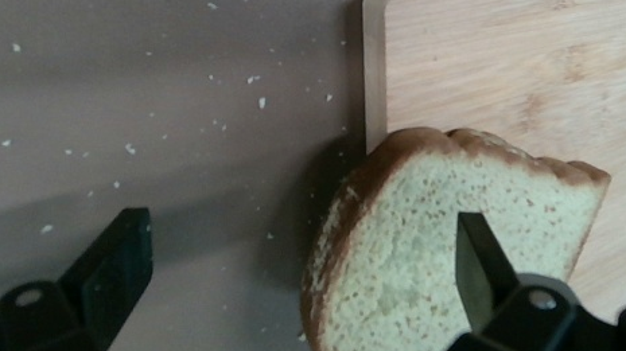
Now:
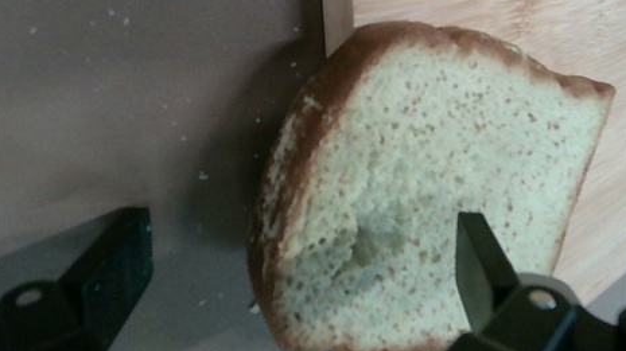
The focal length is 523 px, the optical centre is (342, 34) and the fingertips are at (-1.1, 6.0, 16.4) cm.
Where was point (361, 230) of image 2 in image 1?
[385, 288]
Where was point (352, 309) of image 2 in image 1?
[375, 347]
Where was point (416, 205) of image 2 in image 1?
[429, 270]
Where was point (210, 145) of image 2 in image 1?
[276, 214]
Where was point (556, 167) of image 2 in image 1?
[553, 242]
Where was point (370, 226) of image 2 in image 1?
[393, 284]
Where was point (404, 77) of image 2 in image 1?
[422, 176]
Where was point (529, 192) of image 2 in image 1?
[528, 262]
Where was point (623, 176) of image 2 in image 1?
out of view
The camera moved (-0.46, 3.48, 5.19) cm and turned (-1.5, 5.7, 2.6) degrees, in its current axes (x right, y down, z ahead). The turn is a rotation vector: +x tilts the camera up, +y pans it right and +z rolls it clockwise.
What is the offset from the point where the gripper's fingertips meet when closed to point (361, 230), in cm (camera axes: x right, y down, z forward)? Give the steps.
Same point in image 1: (385, 288)
Lens distortion: small
With the camera's turn undone = (385, 288) rotated by (1.5, -5.7, -2.6) degrees = (344, 269)
Disparity in y = 269 - 230 = 39 px
Pixels from centre = 269 - 34 = 235 px
Depth = (focal length · move down - pixels from centre · move ahead) / disparity = (523 · 3.48 - 235 · 5.19) / 39 = (1820.04 - 1219.65) / 39 = 600.39 / 39 = 15.4 cm
Right of the camera = (x - centre x) · depth / focal length = (361 - 342) · 15.4 / 523 = 0.6 cm
Down from the camera = (y - centre y) · depth / focal length = (230 - 34) · 15.4 / 523 = 5.8 cm
Offset = (right, down, depth) - fingertips = (0.6, 5.8, 15.4) - (-1.1, 6.0, 16.4) = (1.7, -0.2, -1.0) cm
Between the fingers? yes
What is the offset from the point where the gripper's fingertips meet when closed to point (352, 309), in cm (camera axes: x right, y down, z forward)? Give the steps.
Same point in image 1: (375, 347)
Lens distortion: small, but the parallax is too slight for a reliable depth
Estimated depth ≈ 15.0 cm
Right of the camera = (x - centre x) · depth / focal length = (352 - 342) · 15.0 / 523 = 0.3 cm
Down from the camera = (y - centre y) · depth / focal length = (309 - 34) · 15.0 / 523 = 7.9 cm
Offset = (right, down, depth) - fingertips = (0.3, 7.9, 15.0) - (-1.1, 6.0, 16.4) = (1.4, 1.9, -1.4) cm
Between the fingers? no
